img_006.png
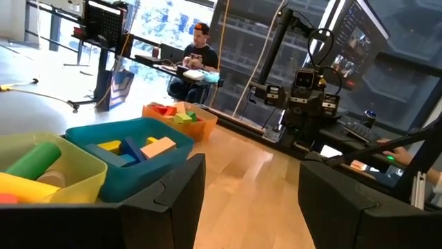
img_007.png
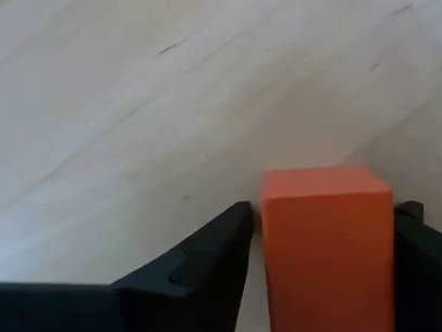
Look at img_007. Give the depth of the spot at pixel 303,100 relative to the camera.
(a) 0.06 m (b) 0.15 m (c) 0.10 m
(c)
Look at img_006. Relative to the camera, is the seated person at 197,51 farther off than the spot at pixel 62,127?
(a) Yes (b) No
(a)
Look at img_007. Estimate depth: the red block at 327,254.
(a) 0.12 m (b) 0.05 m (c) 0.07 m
(c)
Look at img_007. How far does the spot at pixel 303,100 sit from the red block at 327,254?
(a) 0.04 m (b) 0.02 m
(a)
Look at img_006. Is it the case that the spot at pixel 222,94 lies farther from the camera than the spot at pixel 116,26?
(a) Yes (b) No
(a)
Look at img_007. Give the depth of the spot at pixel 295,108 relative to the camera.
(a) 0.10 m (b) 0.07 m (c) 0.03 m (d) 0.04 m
(a)
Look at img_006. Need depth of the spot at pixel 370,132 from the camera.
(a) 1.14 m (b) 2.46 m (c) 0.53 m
(a)
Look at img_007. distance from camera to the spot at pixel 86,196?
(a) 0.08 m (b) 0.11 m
(b)
